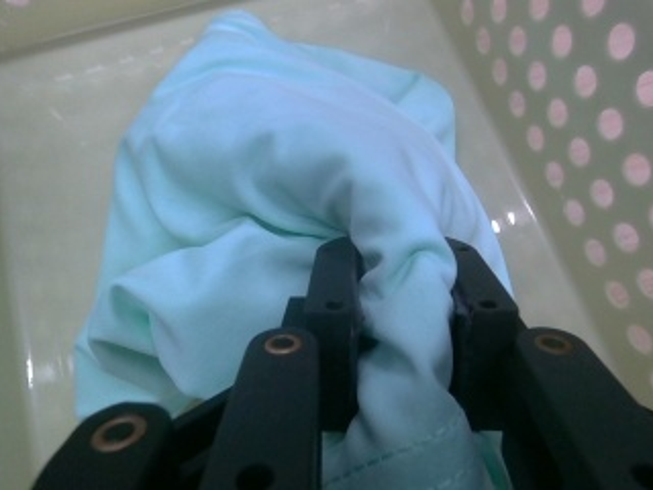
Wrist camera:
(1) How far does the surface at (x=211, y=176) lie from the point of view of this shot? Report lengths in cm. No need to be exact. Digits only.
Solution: 12
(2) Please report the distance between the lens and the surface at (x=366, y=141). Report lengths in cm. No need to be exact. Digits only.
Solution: 11
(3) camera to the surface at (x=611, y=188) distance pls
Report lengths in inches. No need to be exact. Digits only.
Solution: 5
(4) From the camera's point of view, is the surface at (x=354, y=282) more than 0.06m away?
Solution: yes
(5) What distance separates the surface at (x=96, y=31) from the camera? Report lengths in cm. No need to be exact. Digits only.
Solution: 19
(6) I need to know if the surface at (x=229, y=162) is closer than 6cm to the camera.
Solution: no
